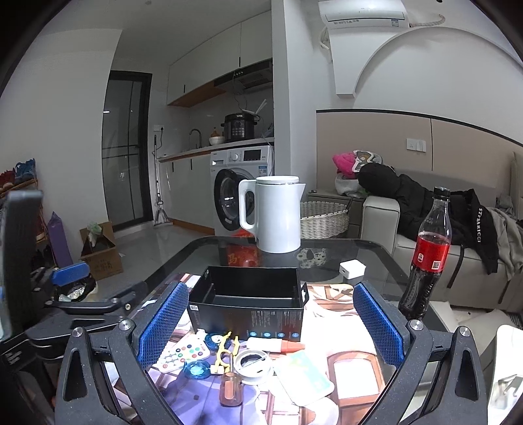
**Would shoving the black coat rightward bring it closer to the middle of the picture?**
No.

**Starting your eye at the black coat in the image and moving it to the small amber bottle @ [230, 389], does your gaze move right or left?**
Left.

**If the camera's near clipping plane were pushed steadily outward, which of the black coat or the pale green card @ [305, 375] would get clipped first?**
The pale green card.

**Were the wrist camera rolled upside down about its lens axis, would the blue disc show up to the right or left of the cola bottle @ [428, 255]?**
Right.

